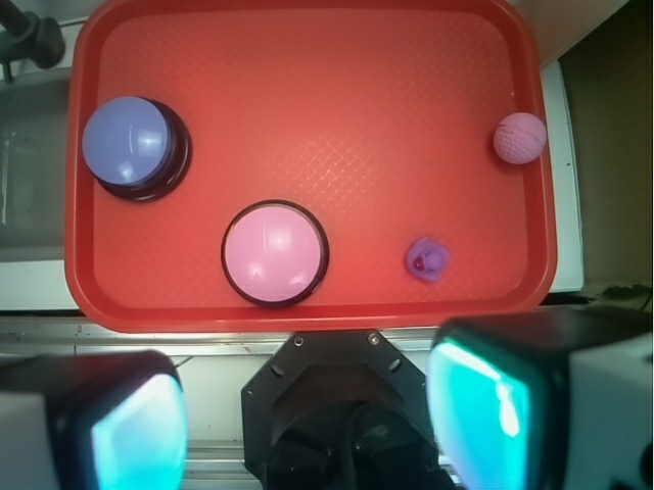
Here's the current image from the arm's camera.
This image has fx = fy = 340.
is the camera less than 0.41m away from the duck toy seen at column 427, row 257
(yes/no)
Yes.

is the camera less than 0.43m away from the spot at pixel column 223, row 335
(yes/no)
Yes.

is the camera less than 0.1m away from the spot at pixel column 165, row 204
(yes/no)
No.

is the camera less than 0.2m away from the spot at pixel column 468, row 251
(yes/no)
No.

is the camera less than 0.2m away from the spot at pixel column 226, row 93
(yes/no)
No.

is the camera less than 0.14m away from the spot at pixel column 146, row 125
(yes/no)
No.

